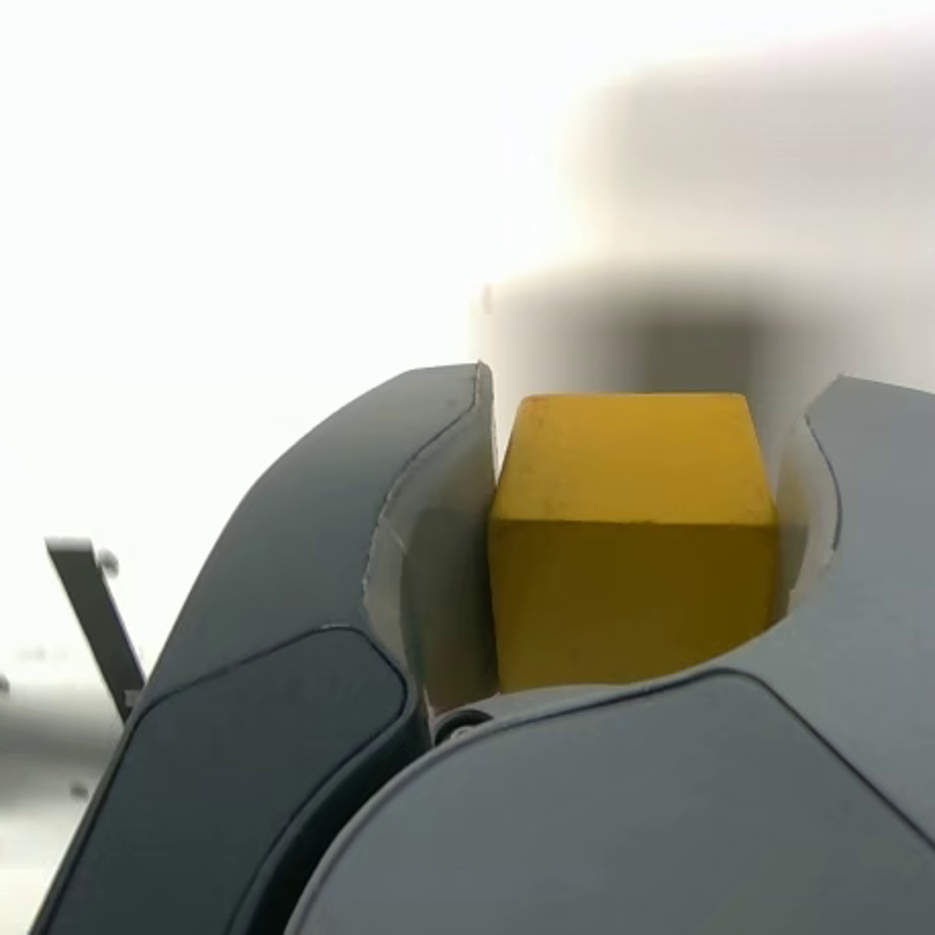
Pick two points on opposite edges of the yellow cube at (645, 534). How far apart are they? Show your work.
Real span ~ 3.8 cm
Edge pixels: (488, 546), (775, 525)
Apparent span = sqrt((775 - 488)**2 + (546 - 525)**2) = 288 px
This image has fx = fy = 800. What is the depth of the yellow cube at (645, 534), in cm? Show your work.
Depth = focal length * real span / apparent span = 800 * 3.8 / 288 = 10.6 cm
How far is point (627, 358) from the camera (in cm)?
23.9
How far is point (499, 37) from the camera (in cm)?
20.2
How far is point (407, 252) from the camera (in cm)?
23.2
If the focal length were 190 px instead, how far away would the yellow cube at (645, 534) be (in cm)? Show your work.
Depth = focal length * real span / apparent span = 190 * 3.8 / 288 = 2.5 cm
